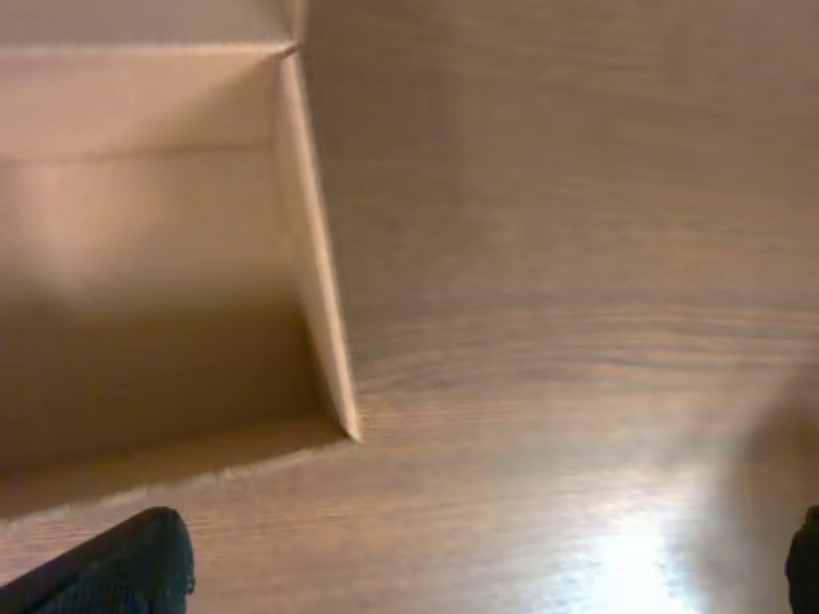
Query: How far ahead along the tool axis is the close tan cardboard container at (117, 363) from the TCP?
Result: 164 millimetres
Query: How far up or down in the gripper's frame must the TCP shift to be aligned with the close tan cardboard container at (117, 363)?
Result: 65 millimetres down
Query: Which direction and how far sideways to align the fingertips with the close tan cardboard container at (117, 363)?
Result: 168 millimetres left
